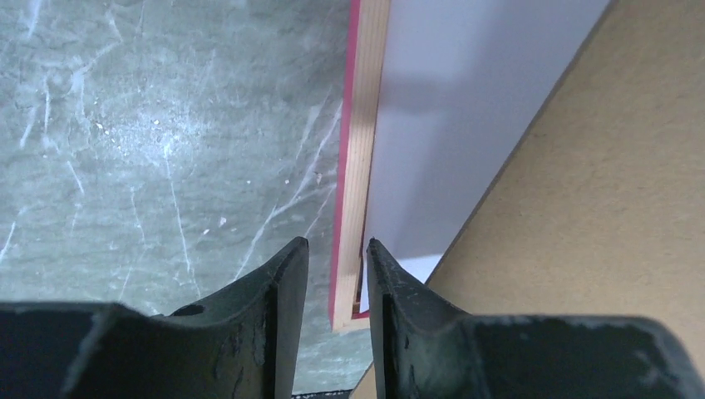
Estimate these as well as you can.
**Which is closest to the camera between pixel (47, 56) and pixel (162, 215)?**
pixel (47, 56)

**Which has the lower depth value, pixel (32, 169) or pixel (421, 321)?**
pixel (421, 321)

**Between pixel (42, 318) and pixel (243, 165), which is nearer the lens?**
pixel (42, 318)

